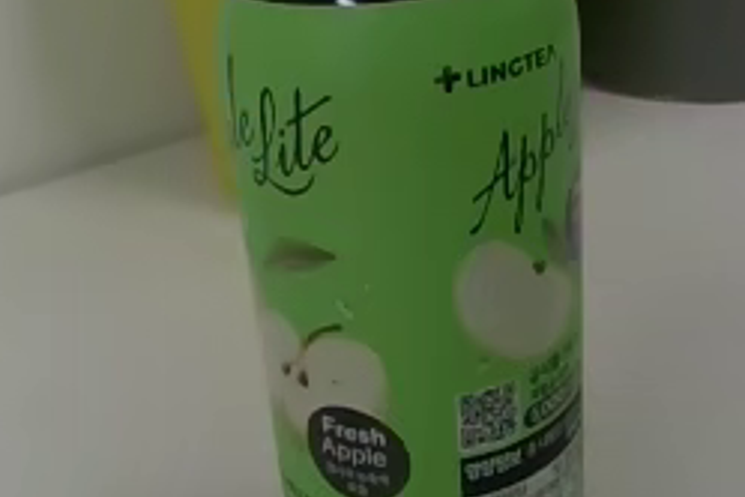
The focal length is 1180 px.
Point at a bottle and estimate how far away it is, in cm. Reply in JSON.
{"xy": [402, 85], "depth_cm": 18.1}
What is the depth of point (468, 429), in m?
0.211
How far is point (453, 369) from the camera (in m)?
0.205
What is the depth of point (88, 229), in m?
0.513
